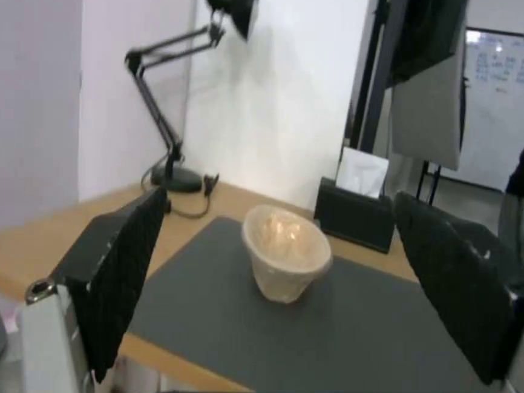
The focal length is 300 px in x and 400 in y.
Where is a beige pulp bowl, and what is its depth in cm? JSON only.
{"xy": [290, 250], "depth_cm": 55.5}
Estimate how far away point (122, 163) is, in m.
1.057
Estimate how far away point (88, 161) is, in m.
1.089
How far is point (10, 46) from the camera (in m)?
0.799
